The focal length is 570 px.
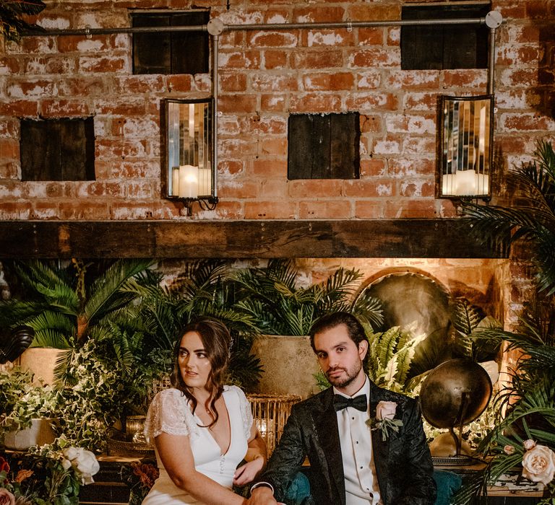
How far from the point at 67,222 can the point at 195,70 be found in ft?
4.75

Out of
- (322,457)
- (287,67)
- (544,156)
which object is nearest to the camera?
(322,457)

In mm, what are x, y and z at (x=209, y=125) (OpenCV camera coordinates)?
(-483, -902, 3998)

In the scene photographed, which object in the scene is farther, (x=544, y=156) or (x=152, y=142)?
(x=152, y=142)

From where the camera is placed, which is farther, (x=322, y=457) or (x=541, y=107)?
(x=541, y=107)

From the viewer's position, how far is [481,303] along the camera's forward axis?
4.42m

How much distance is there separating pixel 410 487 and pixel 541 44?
305cm

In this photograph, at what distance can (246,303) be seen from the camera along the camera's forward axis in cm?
399

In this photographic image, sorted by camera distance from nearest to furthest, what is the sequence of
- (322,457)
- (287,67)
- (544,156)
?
(322,457) < (544,156) < (287,67)

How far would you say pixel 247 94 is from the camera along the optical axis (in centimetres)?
402

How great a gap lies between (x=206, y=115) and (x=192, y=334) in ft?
5.95

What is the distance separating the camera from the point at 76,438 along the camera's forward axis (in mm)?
3707

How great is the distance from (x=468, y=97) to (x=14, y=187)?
10.9 ft

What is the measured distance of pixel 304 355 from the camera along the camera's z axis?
3.70 m

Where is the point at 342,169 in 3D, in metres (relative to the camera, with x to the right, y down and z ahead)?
(0.47, -0.60, 4.07)

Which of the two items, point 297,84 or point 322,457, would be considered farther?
point 297,84

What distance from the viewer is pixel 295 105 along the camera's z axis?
4008mm

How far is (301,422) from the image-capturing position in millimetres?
2863

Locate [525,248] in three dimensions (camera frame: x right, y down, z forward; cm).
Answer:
(170, -3, 387)

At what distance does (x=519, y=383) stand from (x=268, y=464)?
1552mm

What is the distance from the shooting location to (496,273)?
4320 mm

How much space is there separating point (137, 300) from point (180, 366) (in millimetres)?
1510

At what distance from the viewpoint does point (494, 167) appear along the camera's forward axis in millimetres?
3904
